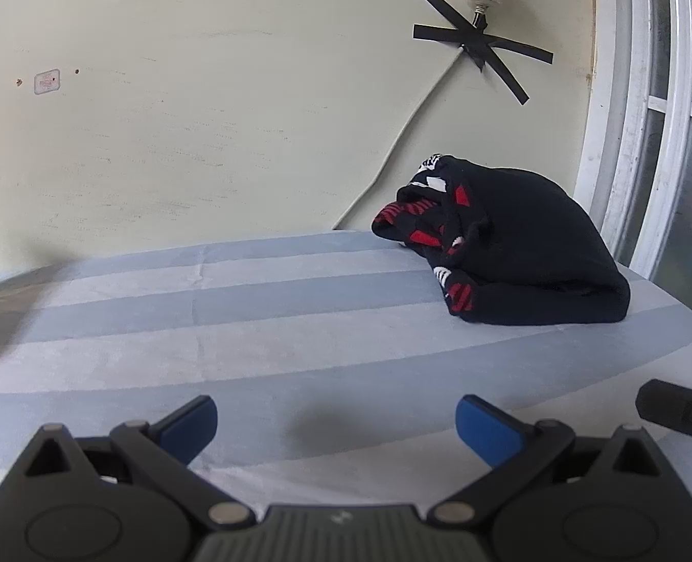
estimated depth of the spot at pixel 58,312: 26cm
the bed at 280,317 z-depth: 27cm
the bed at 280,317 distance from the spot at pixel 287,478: 13cm
